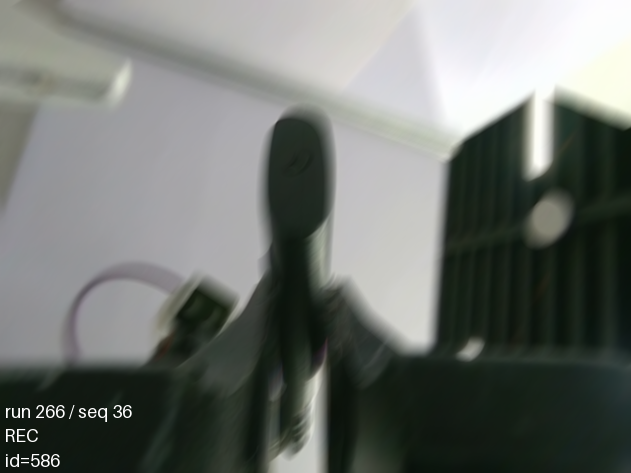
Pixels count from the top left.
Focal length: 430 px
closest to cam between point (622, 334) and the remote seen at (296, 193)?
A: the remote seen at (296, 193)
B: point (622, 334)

A

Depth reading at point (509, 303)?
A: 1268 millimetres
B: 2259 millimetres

B

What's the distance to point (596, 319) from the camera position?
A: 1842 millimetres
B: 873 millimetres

A

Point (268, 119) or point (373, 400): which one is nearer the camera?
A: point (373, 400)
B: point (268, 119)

A

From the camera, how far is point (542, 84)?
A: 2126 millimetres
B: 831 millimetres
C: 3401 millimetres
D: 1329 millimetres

B

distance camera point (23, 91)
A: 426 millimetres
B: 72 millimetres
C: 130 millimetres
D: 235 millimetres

A

